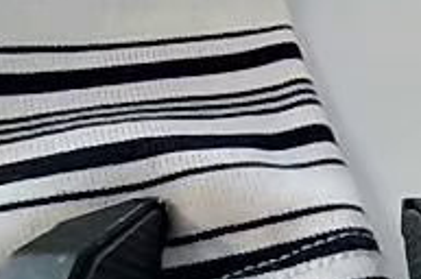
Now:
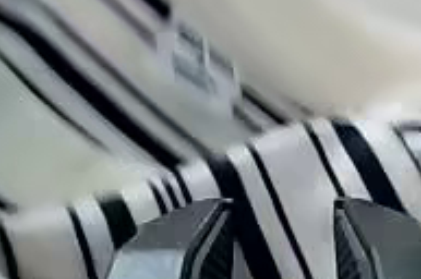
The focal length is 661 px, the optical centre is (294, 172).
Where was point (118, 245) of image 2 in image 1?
moved
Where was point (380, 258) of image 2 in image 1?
on the gripper
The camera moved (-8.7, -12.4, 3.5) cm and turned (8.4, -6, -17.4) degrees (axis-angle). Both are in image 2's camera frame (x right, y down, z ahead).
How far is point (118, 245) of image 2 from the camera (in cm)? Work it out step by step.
Match in image 1: it moved, so can't triangulate
Depth ~ 9.7 cm
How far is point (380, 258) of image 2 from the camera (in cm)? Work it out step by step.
Match in image 1: it moves with the camera, so can't triangulate
Depth ~ 8.2 cm
